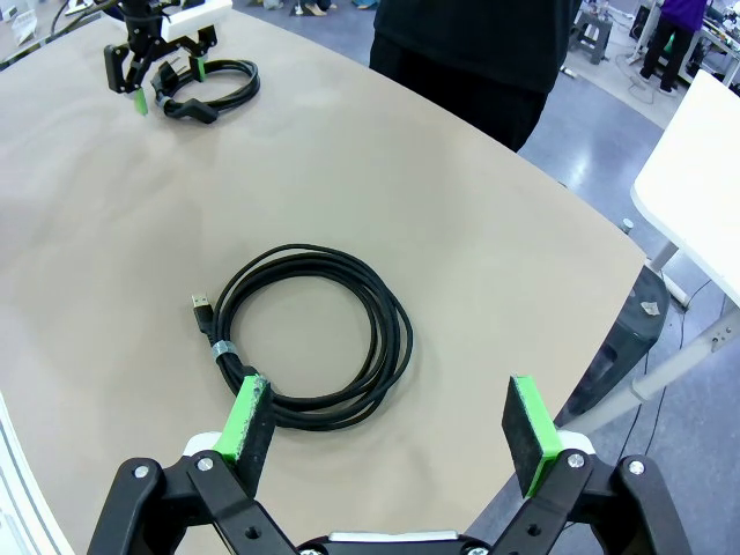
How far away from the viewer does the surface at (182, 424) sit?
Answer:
10.8 inches.
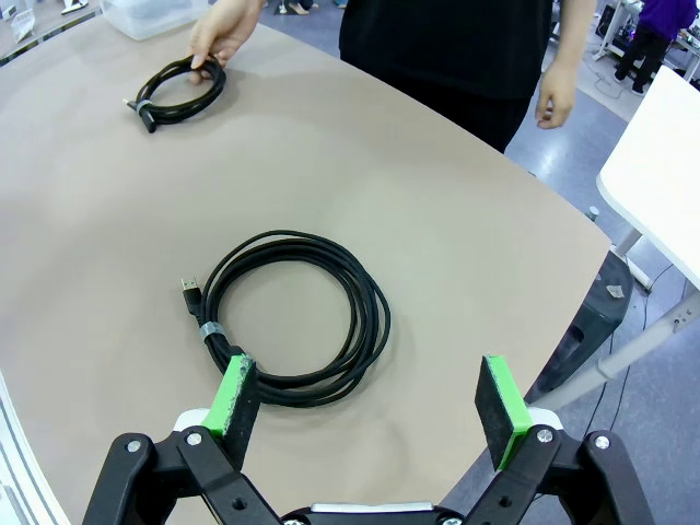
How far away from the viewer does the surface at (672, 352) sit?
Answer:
50.7 inches.
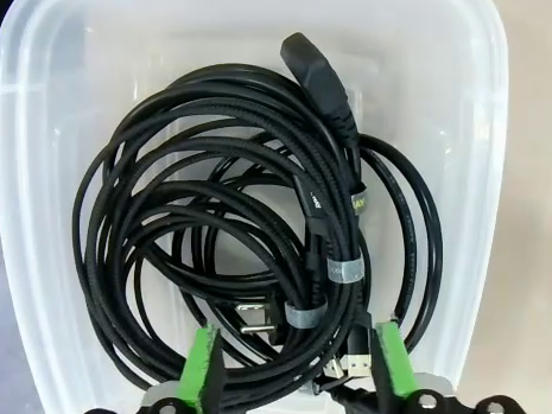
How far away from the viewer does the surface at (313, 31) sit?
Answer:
9.2 inches.
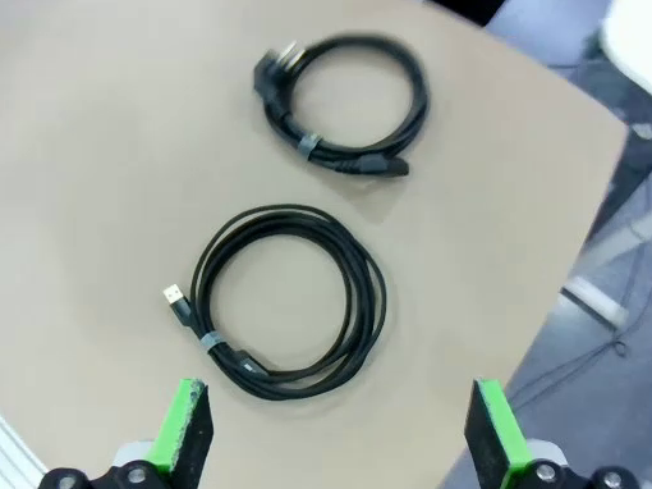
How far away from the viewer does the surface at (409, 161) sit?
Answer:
15.6 inches.
